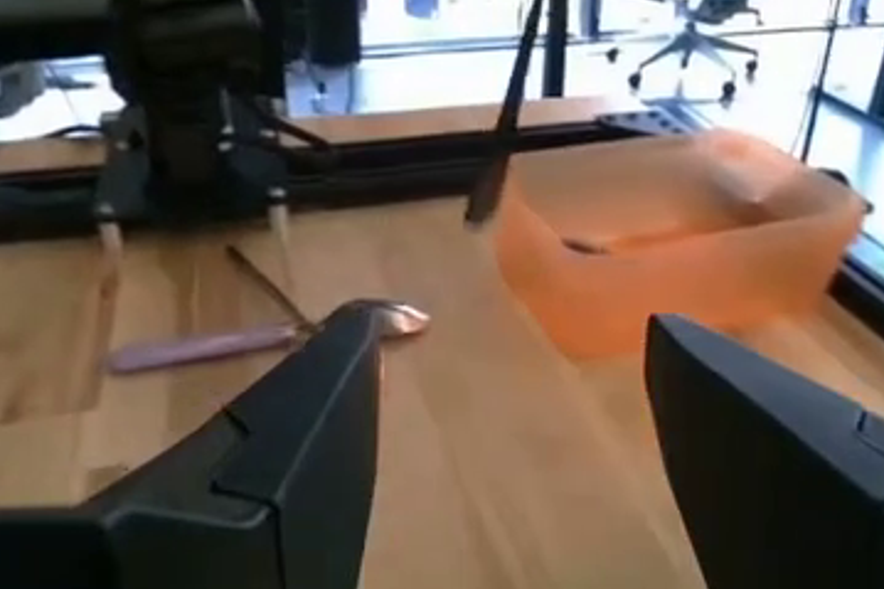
- how much distance between gripper fingers and the orange bin at <678, 264>
A: 32 cm B: 69 cm
- A
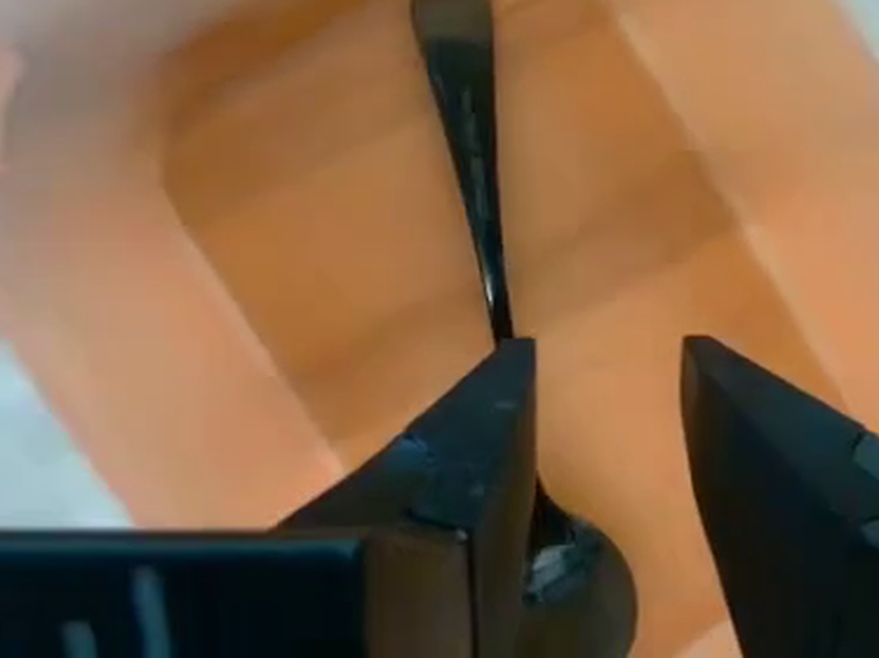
- how much distance between gripper fingers and the orange bin at <74, 259>
A: 50 cm B: 13 cm C: 25 cm D: 7 cm
- B
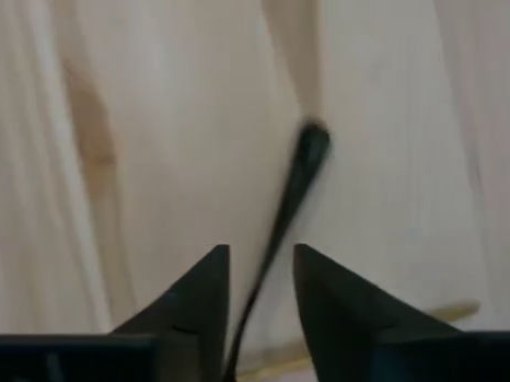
- how much distance between gripper fingers and the thin dark spoon at <290, 208>
A: 3 cm B: 6 cm
- B
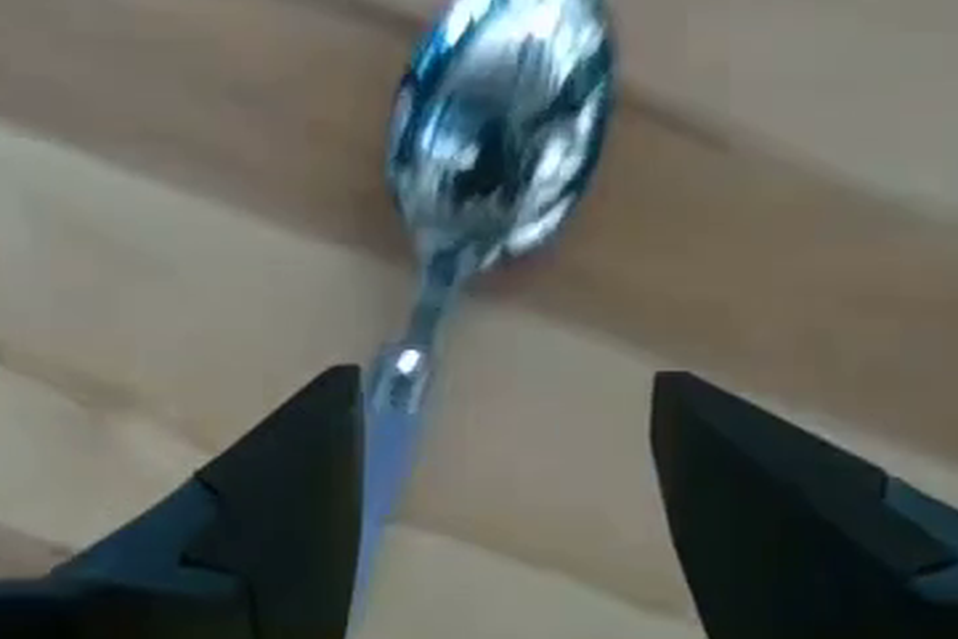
- how much distance between gripper fingers and the silver spoon at <492, 107>
A: 5 cm B: 2 cm
- A
